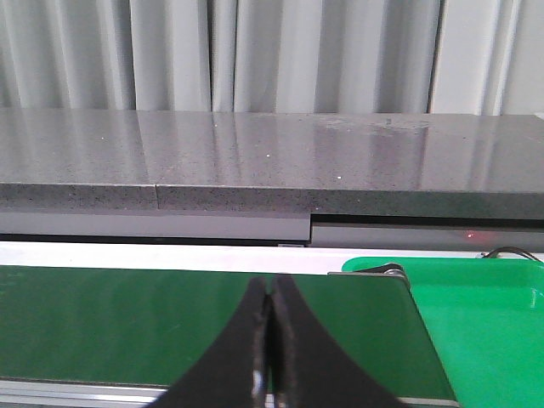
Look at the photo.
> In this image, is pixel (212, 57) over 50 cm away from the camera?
Yep.
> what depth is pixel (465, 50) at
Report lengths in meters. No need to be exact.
Roughly 0.92 m.
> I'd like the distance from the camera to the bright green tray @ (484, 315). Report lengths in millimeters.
Roughly 460 mm.
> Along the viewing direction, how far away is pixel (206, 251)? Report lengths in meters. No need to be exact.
Roughly 0.57 m.
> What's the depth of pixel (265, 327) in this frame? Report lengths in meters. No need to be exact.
Roughly 0.09 m.
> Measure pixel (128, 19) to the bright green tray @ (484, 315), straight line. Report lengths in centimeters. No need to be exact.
Roughly 90 cm.
